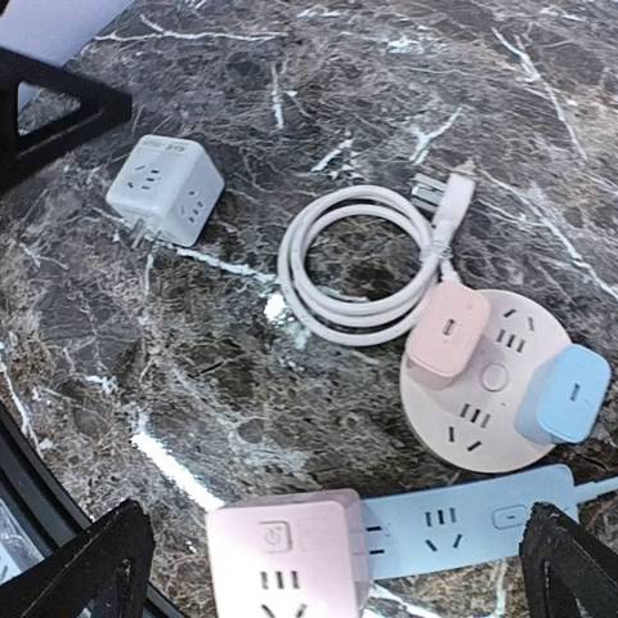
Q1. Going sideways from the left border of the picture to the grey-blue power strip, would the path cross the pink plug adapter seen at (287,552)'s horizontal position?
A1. Yes.

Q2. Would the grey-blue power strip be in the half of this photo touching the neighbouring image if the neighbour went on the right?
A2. Yes.

